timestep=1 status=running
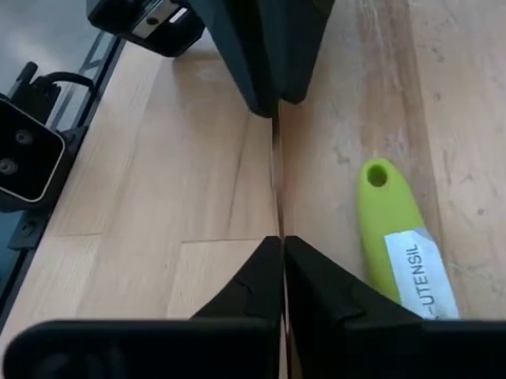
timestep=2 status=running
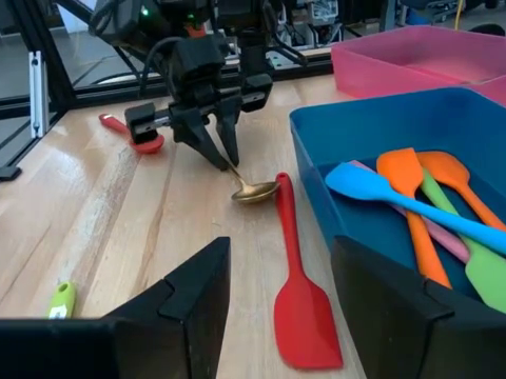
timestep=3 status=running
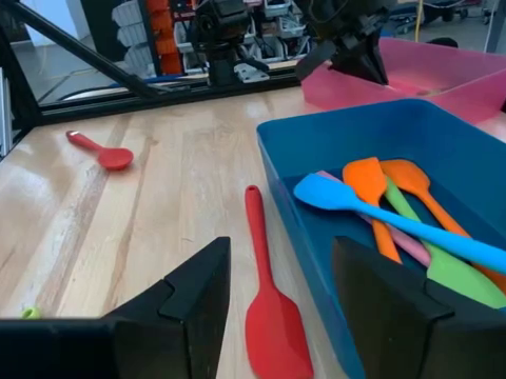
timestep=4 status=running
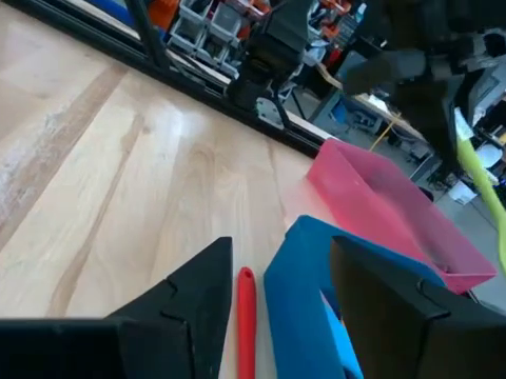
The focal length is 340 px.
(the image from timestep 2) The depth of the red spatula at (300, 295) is 24.3 centimeters.
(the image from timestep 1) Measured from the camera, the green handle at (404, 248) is 9.3 centimeters away.
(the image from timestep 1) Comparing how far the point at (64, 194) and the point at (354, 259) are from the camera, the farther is the point at (64, 194).
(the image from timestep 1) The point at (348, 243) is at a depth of 11.2 centimeters.
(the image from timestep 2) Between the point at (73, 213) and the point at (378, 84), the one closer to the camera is the point at (73, 213).
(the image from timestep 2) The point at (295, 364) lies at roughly 20.4 centimeters from the camera.
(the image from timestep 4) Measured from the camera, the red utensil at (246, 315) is 26.1 centimeters away.
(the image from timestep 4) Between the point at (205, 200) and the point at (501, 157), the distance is 455.4 centimeters.
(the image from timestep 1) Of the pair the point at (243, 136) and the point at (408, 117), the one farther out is the point at (243, 136).
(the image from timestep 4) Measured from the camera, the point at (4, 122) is 28.4 centimeters away.
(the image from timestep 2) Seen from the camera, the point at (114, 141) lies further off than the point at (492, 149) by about 18.2 centimeters.
